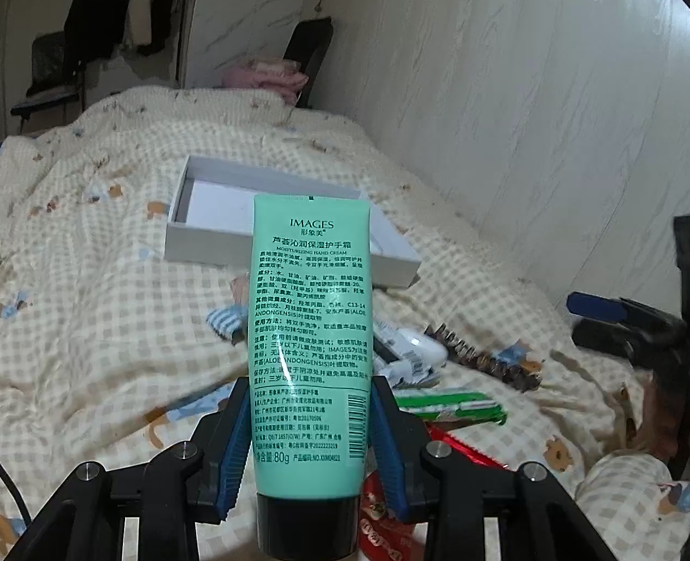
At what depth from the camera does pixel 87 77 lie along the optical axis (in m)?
1.564

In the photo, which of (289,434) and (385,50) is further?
(385,50)

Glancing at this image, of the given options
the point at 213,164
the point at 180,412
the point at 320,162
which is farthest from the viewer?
the point at 320,162

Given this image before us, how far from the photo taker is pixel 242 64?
4.482ft

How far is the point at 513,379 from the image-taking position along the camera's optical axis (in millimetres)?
273

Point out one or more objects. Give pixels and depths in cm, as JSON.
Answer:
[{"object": "tube", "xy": [311, 343], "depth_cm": 10.6}, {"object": "box", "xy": [231, 212], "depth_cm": 37.8}, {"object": "dark hair clip", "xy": [483, 360], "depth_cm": 28.5}, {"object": "white case", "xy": [420, 346], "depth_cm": 25.0}, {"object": "red packet", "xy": [387, 540], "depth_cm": 10.9}, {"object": "green pack", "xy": [450, 406], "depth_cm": 17.4}]

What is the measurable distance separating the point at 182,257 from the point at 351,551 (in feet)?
0.844

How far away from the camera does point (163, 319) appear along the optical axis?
218 mm

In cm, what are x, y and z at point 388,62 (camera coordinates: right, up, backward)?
(18.4, 81.9, -106.5)

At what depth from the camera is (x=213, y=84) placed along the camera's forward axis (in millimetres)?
1744

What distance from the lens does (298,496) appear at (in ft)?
0.287

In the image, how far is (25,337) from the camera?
20.6 cm

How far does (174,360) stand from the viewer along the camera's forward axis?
0.617ft

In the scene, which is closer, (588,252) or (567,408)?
(567,408)

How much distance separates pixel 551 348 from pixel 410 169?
34.48 inches

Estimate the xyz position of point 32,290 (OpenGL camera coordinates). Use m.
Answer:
(-0.337, -0.004, -0.247)

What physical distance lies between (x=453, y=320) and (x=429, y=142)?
0.797m

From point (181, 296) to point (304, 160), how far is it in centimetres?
35.3
